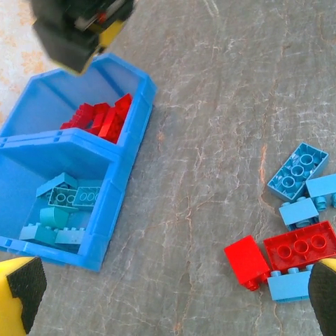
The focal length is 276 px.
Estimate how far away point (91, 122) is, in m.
0.523
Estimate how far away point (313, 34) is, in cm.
40.3
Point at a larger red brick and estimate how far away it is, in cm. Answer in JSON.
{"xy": [303, 245], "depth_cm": 26.0}
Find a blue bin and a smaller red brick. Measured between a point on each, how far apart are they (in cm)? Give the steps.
Blue bin: at (122, 187), depth ~ 38.8 cm
Smaller red brick: at (247, 261), depth ~ 26.4 cm
Difference across the image ~ 15.6 cm
Depth difference = 38.8 - 26.4 = 12.4 cm
Total distance = sqrt(difference across the image**2 + depth difference**2) = sqrt(15.6**2 + 12.4**2) = 19.9 cm
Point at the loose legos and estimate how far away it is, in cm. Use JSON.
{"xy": [297, 212], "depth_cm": 26.4}
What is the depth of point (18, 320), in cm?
7.8
